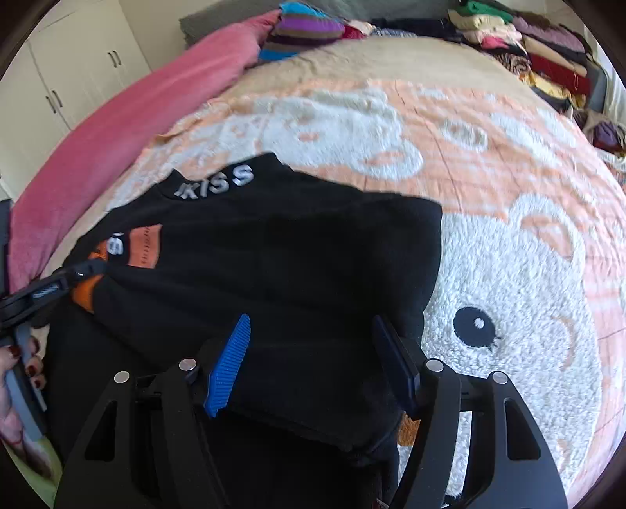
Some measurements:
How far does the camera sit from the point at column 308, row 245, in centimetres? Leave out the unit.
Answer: 15
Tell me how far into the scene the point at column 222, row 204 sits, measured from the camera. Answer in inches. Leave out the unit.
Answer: 8
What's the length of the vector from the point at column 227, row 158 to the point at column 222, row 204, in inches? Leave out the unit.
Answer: 5
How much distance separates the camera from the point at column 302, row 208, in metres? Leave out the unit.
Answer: 0.17
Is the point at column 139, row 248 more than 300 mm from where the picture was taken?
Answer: No
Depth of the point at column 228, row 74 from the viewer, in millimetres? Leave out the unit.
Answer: 538
